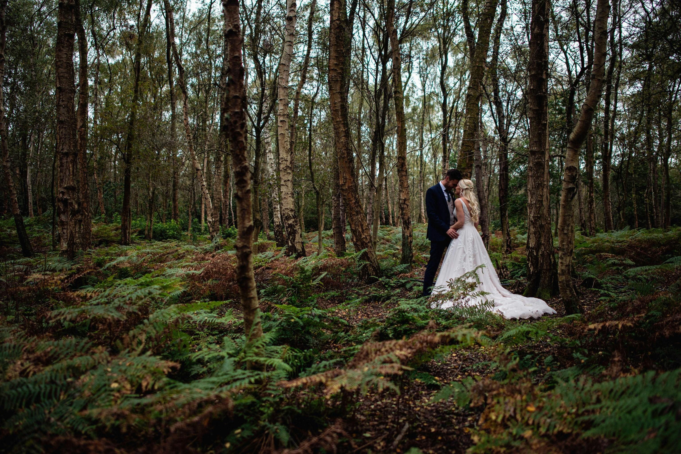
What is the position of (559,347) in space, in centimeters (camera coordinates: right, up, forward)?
(214, -118, 313)

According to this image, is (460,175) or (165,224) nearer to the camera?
(460,175)

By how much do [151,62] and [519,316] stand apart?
21.3 m

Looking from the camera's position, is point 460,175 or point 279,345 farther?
point 460,175

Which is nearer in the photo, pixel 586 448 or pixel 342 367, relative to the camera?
pixel 586 448

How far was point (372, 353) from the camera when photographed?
2131 mm

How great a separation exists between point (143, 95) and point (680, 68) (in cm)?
2207

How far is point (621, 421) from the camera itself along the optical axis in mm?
1405

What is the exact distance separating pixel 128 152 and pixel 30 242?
18.1ft

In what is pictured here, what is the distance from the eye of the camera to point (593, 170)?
42.2 ft

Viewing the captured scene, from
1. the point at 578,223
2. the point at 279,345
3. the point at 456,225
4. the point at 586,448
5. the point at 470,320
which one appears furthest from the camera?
the point at 578,223

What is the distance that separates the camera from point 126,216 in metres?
12.3

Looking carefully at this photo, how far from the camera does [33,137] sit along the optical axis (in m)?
23.5

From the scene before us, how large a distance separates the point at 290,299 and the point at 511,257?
22.4ft

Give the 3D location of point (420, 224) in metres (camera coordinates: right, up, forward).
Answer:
(6.85, 0.24, 27.47)

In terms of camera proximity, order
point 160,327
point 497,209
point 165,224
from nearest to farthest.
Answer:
point 160,327, point 497,209, point 165,224

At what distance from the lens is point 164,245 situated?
38.7ft

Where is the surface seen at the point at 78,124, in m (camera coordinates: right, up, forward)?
(-8.02, 3.14, 9.83)

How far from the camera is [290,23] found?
319 inches

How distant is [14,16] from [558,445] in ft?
77.8

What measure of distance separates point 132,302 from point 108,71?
27299 mm

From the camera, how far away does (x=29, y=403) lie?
77.5 inches

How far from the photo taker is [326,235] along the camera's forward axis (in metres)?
18.6
